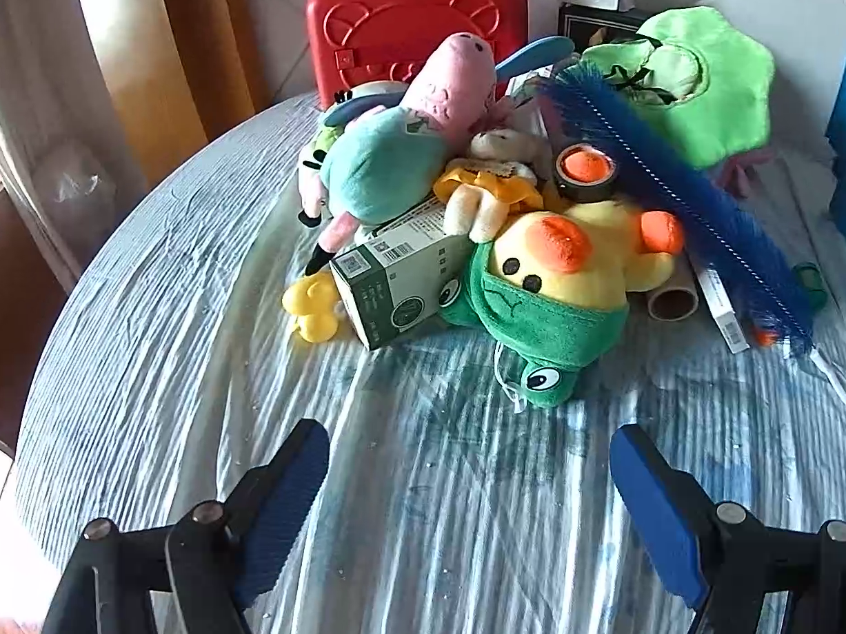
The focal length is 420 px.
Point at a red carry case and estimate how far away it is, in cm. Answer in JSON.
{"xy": [376, 23], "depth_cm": 42.5}
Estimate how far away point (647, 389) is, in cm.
32.0
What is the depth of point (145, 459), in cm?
27.9
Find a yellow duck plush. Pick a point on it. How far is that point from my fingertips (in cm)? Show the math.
Where the fingertips would meet: at (463, 419), depth ~ 13.1 cm
Yellow duck plush: at (549, 287), depth ~ 27.8 cm
Forward = object depth - fingertip depth = 27.8 - 13.1 = 14.7 cm
Right of the fingertips ~ 5.6 cm
Down from the fingertips ~ -5.0 cm
Distance = sqrt(forward**2 + right**2 + down**2) = sqrt(14.7**2 + 5.6**2 + (-5.0)**2) = 16.5 cm
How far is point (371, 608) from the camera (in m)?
0.224
